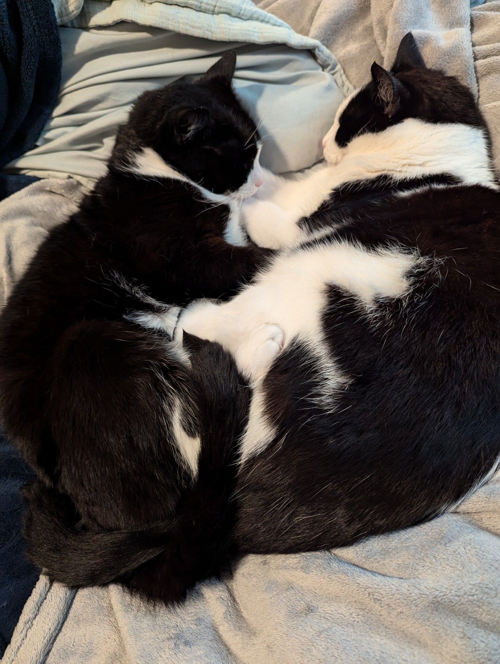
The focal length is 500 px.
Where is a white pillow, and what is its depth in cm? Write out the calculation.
Position in the image: (159, 64)
Edges: (58, 101), (340, 91)
Size in pixels = sqrt((340 - 58)^2 + (101 - 91)^2) = 282 px
Actual size: about 27.0 cm
Depth = focal length * actual size / size in pixels = 500 * 27.0 / 282 = 47.9 cm
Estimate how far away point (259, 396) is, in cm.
32.9
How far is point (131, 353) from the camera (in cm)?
35.2
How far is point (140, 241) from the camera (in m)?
0.394
